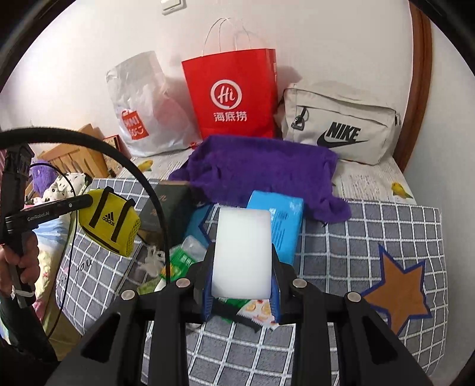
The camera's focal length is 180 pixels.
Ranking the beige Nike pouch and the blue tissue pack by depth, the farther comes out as the beige Nike pouch.
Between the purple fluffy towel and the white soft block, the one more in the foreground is the white soft block.
